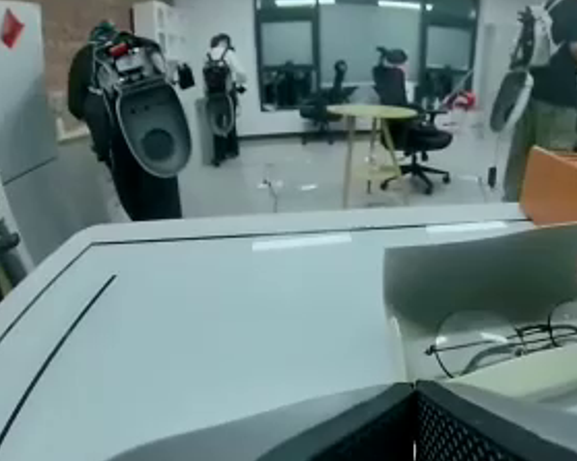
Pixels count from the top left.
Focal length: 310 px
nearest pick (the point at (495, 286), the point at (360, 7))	the point at (495, 286)
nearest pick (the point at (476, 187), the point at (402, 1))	the point at (476, 187)
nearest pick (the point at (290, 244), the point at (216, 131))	the point at (290, 244)
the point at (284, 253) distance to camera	0.3 metres
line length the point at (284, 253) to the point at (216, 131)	3.6 metres
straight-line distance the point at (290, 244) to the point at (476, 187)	2.6 metres
